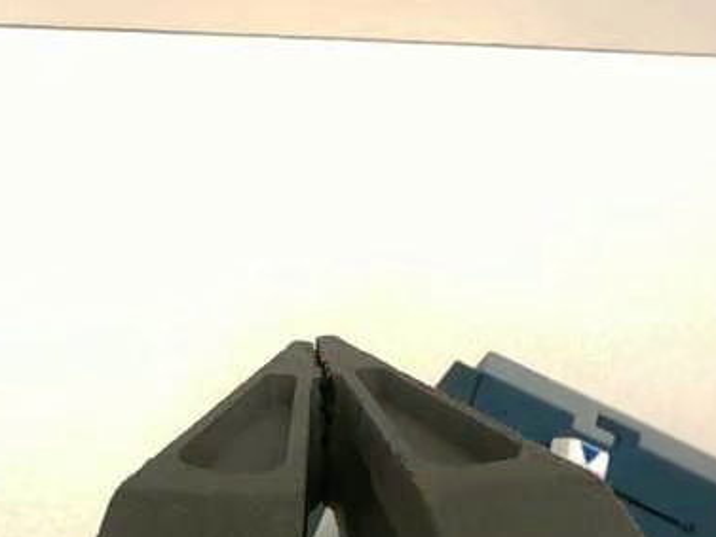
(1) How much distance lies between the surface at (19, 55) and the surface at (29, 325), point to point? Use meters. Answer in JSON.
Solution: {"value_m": 0.174}
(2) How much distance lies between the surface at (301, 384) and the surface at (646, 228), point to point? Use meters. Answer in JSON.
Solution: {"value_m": 0.416}
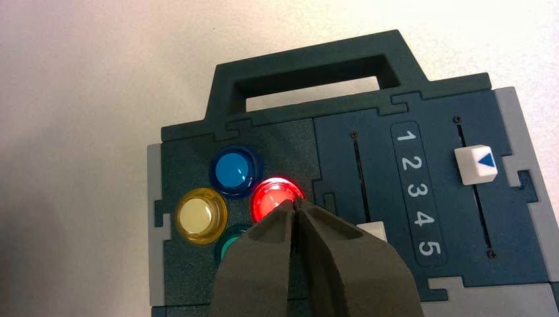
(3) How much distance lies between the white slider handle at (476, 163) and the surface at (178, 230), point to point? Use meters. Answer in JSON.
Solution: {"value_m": 0.162}
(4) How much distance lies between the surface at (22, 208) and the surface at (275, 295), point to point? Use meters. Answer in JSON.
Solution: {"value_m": 0.352}
